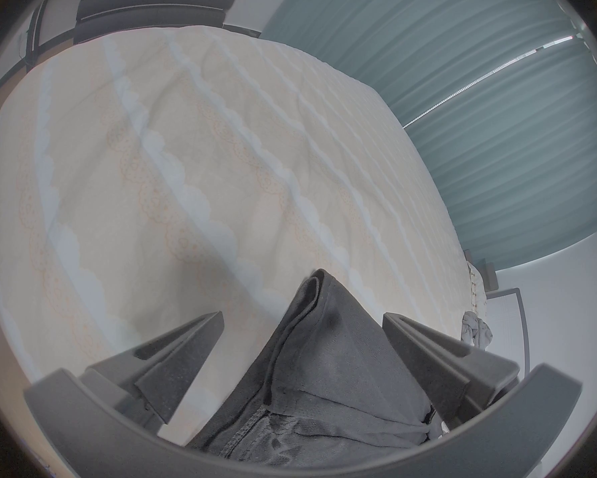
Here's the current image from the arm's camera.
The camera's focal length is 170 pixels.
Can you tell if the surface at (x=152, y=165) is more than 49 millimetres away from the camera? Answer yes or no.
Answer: yes
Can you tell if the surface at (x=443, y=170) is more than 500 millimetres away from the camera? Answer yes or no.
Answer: yes
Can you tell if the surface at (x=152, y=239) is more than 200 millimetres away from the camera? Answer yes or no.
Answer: no
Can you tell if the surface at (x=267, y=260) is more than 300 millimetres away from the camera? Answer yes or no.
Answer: no
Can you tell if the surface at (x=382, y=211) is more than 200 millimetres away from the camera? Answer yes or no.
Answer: yes
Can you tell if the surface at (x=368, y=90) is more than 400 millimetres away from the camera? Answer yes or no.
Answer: yes
